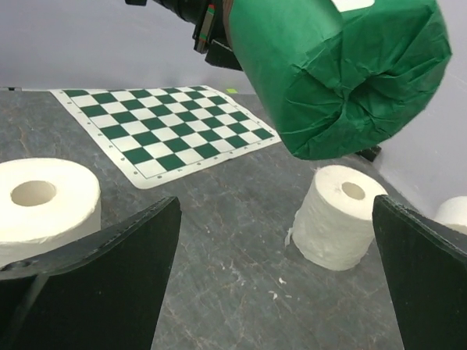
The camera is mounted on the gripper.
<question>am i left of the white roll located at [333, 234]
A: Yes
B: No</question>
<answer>A</answer>
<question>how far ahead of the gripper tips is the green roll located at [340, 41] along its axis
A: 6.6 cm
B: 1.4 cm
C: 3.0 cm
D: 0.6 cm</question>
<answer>A</answer>
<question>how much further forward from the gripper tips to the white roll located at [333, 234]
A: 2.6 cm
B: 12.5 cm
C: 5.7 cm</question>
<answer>B</answer>
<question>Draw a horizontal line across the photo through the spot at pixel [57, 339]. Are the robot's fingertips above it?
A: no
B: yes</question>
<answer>B</answer>
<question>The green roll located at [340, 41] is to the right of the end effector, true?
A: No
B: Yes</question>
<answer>B</answer>
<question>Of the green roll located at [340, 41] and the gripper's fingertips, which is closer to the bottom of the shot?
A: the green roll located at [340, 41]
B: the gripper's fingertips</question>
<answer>B</answer>
